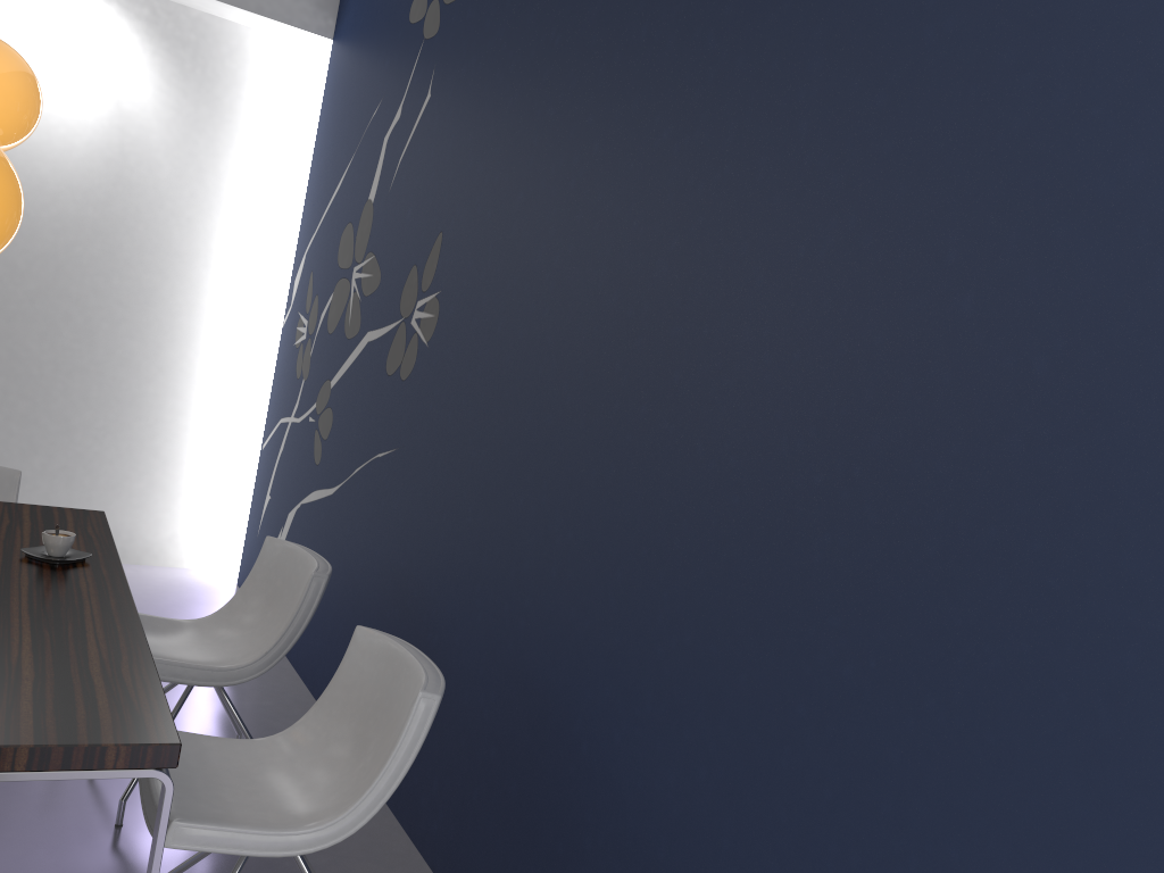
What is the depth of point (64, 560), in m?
2.837
